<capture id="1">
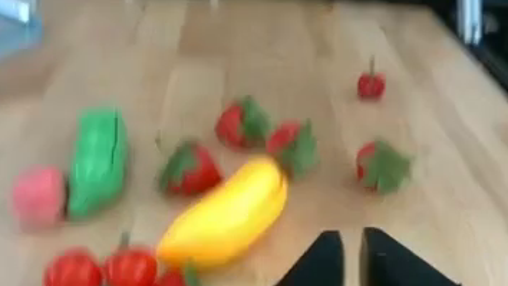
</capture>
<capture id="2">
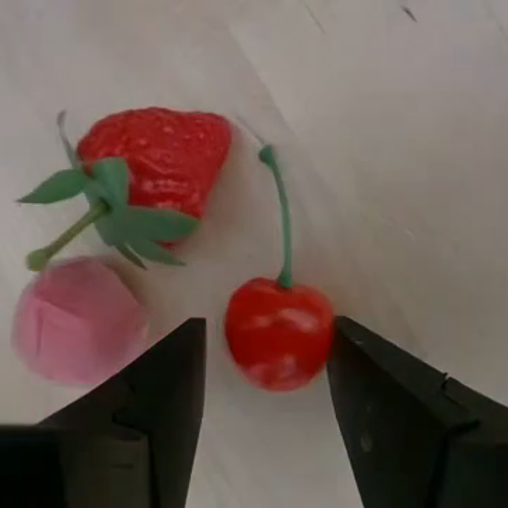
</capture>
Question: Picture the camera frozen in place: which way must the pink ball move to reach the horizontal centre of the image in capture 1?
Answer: right

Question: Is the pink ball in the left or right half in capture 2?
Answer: left

